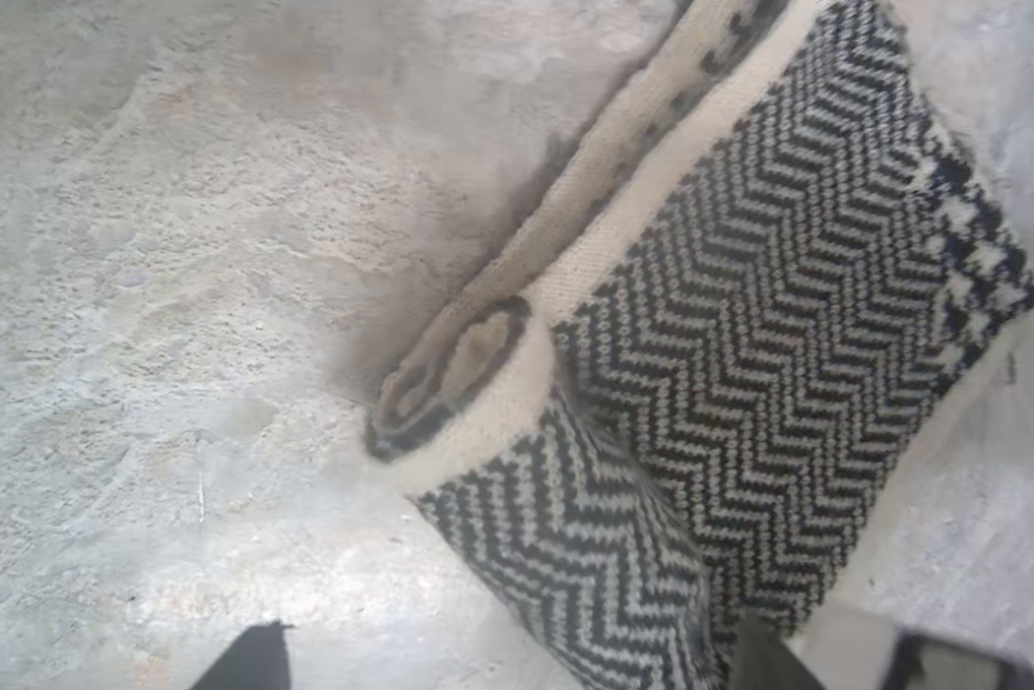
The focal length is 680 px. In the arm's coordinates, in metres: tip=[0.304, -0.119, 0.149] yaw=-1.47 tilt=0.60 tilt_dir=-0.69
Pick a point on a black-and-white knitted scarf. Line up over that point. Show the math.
Black-and-white knitted scarf: at (645, 424)
Where the gripper would land: (332, 391)
Offset right in the image ≈ 0.117 m
Offset up in the image ≈ -0.024 m
Image right, in the arm's axes = (cos(yaw), sin(yaw)) = (cos(-1.47), sin(-1.47)) = (0.101, -0.995)
Image up, in the arm's axes = (-sin(yaw), cos(yaw)) = (0.995, 0.101)
Move = offset right × image right + offset up × image up = 0.117 × (0.101, -0.995) + (-0.024) × (0.995, 0.101) = (-0.012, -0.119) m
Goal = tip + move = (0.304, -0.119) + (-0.012, -0.119) = (0.292, -0.238) m
Distance to move = √((-0.012)² + (-0.119)²) = 0.120 m
Lined up to begin with (within 0.02 m)? 0.120 ≥ 0.02, so no
